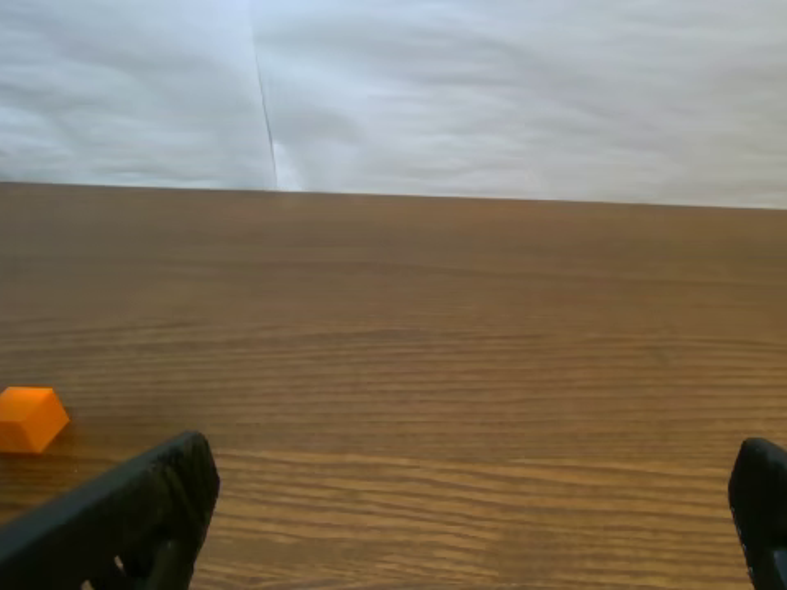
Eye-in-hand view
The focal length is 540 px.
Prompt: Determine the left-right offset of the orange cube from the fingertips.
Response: Left by 25.1 centimetres

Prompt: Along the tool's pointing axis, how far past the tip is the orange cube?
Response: 15.1 centimetres

